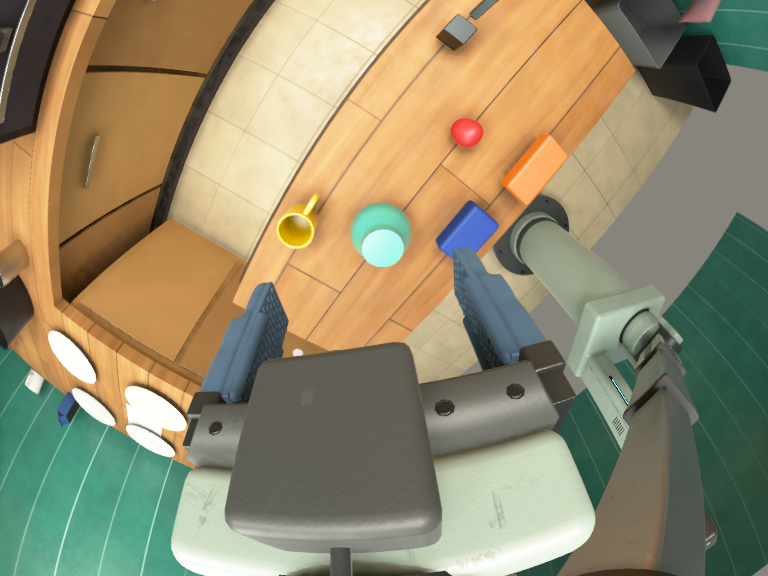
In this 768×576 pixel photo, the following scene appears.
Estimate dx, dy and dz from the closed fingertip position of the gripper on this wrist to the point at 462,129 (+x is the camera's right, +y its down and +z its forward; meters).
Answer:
(0.137, -0.256, 0.272)

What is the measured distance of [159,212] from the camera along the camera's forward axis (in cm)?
125.4

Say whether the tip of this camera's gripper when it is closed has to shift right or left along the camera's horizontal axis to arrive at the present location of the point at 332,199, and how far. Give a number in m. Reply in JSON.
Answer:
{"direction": "left", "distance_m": 0.084}

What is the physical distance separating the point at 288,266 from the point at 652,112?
214.4 cm

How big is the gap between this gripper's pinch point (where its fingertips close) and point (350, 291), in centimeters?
48.5

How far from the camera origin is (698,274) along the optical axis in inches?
68.39

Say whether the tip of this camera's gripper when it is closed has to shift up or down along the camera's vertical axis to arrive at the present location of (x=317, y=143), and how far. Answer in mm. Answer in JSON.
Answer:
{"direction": "up", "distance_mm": 249}

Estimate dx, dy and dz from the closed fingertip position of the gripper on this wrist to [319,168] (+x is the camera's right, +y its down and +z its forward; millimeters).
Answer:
(-104, -211, 337)

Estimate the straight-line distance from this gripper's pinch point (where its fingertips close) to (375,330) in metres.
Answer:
0.554

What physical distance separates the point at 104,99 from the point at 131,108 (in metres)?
0.158

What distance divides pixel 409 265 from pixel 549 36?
0.554 m

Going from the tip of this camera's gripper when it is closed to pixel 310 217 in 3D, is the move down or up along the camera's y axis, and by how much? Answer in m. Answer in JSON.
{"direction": "up", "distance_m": 0.119}

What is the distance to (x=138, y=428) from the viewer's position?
87.3cm

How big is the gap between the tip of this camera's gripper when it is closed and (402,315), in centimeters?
53.1

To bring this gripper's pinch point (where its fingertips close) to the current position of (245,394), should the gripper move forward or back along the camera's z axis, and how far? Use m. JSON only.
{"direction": "back", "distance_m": 0.058}

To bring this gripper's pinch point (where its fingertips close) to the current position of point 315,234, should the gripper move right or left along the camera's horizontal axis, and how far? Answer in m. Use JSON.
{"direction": "left", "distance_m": 0.122}

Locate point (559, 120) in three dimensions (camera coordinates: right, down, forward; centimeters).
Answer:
(34.1, -32.5, 45.2)

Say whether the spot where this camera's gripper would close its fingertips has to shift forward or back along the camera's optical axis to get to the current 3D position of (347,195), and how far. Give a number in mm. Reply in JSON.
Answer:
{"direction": "forward", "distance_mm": 368}

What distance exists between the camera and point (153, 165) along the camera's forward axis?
960mm

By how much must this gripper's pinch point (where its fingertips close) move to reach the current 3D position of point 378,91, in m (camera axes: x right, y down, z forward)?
(0.001, -0.326, 0.269)
